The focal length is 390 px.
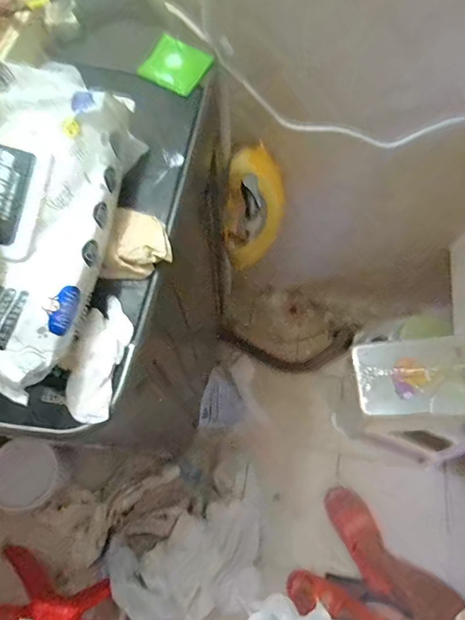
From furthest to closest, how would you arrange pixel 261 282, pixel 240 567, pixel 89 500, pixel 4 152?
pixel 261 282, pixel 89 500, pixel 240 567, pixel 4 152

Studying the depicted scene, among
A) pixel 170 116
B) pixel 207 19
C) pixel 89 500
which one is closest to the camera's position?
pixel 170 116

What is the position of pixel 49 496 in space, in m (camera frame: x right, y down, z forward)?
(-0.477, 0.486, 1.027)

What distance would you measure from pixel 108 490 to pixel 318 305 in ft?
2.755

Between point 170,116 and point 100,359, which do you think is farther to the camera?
point 170,116

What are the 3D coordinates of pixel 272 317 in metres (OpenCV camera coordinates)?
(0.126, 0.025, 1.252)

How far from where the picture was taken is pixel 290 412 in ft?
3.851

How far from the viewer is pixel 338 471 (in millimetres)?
1145

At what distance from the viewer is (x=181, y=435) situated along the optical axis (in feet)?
3.623

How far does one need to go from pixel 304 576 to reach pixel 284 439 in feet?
1.089

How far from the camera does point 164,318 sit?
1149mm

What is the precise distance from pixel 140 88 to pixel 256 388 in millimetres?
888

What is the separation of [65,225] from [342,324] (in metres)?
1.104

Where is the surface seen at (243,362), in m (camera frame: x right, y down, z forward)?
(0.032, 0.156, 1.183)

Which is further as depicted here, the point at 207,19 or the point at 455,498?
the point at 455,498

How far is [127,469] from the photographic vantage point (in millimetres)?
1058

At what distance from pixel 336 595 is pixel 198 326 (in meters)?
0.782

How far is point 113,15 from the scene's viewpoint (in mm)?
488

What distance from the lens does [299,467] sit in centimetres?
113.2

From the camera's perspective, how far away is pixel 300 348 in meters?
1.241

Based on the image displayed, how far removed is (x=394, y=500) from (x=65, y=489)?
90.5 cm

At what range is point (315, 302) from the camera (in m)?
1.313

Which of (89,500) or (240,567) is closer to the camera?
(240,567)
